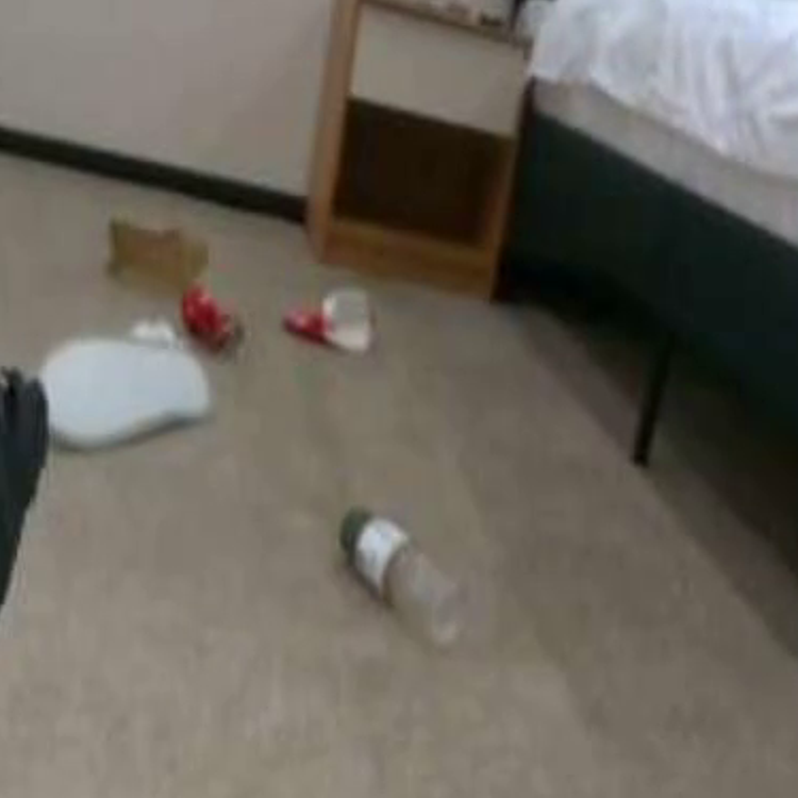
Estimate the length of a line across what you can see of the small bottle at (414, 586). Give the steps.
Real size: about 16.5 cm
Endpoints: (345, 517), (459, 631)
Size in the image = sqrt((459 - 345)^2 + (631 - 517)^2) = 161 px
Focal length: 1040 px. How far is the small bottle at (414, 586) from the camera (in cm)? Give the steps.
Depth = focal length * real size / size in the image = 1040 * 16.5 / 161 = 106.6 cm
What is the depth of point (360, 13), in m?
2.191
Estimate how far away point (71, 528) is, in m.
1.088
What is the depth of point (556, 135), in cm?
215.9
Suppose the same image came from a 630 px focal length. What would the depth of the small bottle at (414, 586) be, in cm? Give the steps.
Depth = focal length * real size / size in the image = 630 * 16.5 / 161 = 64.6 cm
